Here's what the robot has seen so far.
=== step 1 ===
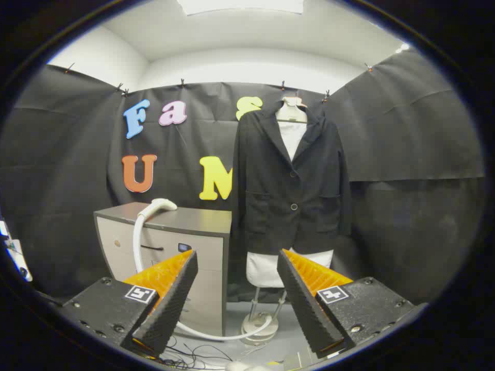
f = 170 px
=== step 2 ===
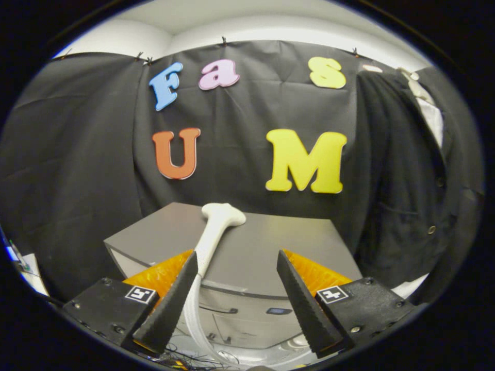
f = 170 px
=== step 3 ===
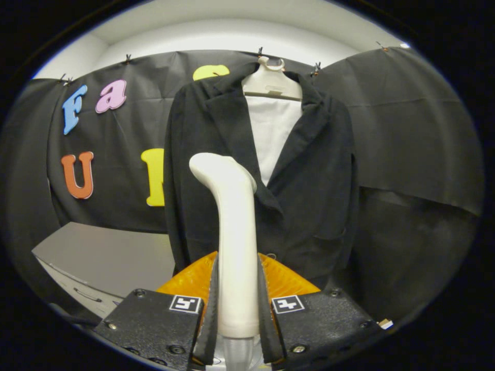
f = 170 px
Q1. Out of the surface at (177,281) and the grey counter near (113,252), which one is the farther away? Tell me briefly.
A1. The grey counter near (113,252).

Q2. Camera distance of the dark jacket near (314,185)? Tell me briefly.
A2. Roughly 0.303 m.

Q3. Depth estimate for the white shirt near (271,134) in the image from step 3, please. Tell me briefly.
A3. The white shirt near (271,134) in the image from step 3 sits about 0.286 m away.

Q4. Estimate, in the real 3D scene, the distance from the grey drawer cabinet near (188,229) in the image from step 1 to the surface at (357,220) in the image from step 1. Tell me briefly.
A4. About 0.841 m, straight-line.

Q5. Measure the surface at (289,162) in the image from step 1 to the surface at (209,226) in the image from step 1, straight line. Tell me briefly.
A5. I get 0.339 m.

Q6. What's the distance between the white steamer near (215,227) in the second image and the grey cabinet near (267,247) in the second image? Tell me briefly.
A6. Best guess: 0.114 m.

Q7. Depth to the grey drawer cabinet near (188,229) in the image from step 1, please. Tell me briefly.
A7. Approximately 0.422 m.

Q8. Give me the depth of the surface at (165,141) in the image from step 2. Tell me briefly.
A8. Roughly 0.773 m from the viewpoint.

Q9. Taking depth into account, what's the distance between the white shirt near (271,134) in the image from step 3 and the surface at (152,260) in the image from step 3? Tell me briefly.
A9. About 0.424 m, straight-line.

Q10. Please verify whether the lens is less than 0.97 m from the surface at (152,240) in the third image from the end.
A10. Yep

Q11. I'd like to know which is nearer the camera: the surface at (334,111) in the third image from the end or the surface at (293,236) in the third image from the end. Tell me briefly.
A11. The surface at (293,236) in the third image from the end is closest.

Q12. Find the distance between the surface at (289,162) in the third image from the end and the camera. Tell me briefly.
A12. 0.523 m from the camera.

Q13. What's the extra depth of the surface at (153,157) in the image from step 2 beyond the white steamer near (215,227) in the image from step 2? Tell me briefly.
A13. The gap is 0.496 m.

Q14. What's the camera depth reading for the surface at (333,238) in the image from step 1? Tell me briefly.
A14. 0.512 m or so.

